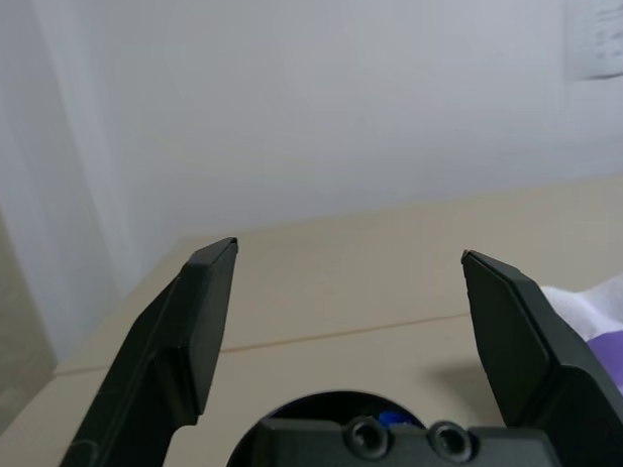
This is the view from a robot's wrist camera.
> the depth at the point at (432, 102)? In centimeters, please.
Somewhere near 84 centimeters.
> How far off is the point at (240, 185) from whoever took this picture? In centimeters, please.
Close to 89 centimeters.
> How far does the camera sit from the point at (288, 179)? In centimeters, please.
89 centimeters, roughly.
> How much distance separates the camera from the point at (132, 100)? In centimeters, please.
It's 84 centimeters away.
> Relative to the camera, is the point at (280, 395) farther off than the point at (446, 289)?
No.
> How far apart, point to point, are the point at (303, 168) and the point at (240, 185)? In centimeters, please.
Estimated: 14 centimeters.
